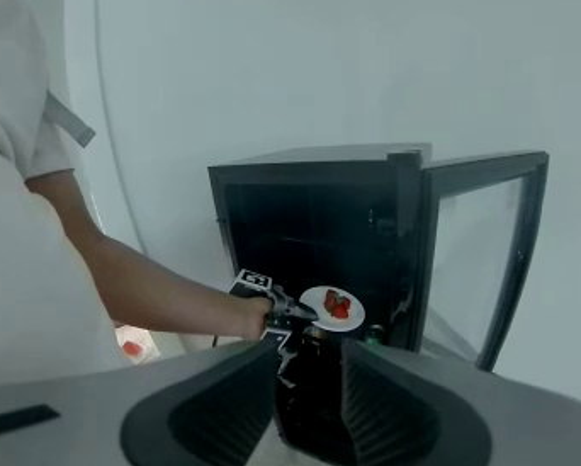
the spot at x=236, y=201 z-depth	20in.
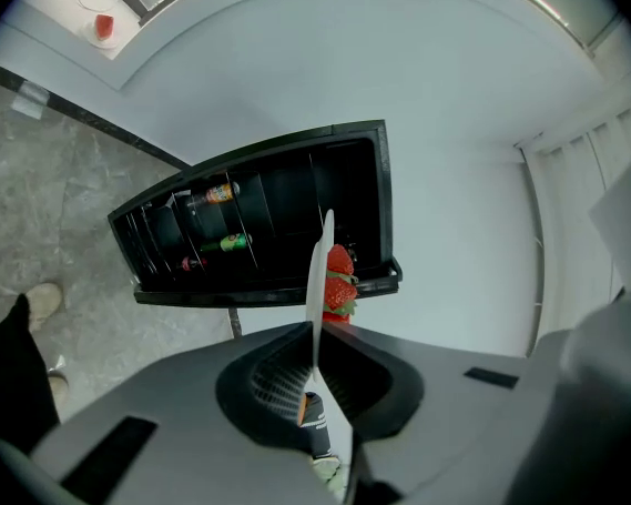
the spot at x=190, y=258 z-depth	23in.
